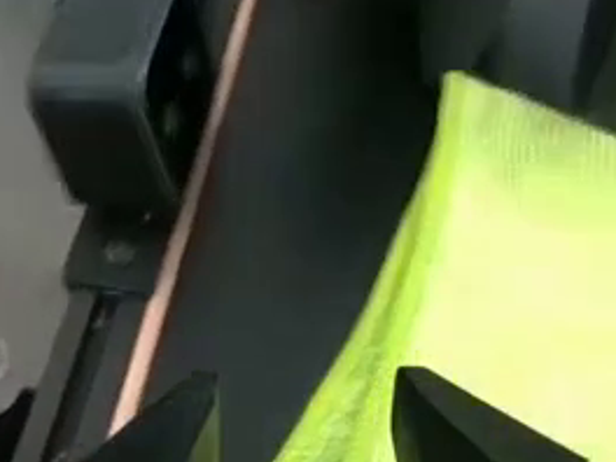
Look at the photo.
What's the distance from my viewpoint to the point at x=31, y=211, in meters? It's about 1.149 m away.
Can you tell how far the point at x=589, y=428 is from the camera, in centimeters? About 16.4 cm from the camera.
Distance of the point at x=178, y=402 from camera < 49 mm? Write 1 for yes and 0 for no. 0
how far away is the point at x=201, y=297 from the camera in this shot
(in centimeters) 17.9 cm.
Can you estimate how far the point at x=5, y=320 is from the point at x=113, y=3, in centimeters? My estimate is 98.3 cm.
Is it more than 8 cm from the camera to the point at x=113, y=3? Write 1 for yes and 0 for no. 1
